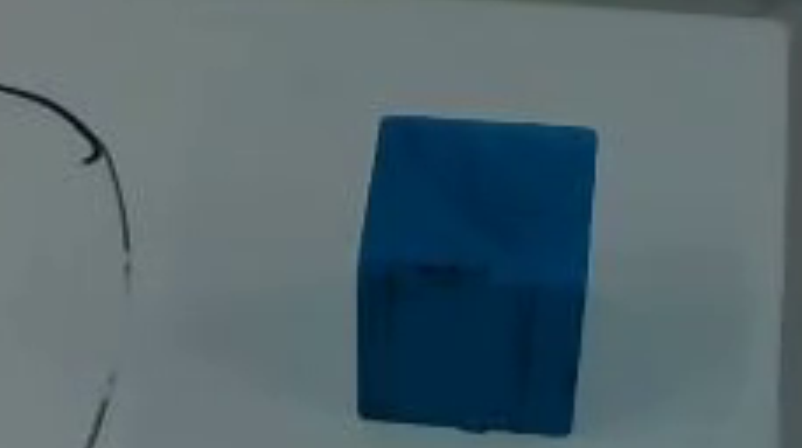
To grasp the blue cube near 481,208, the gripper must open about 48 millimeters.
